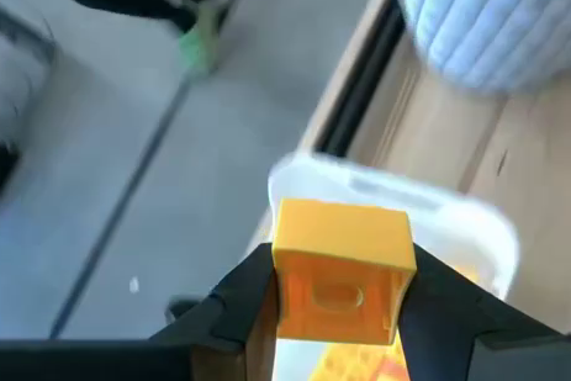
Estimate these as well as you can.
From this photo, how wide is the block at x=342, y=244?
Roughly 0.029m.
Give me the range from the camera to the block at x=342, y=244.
Roughly 0.087m.
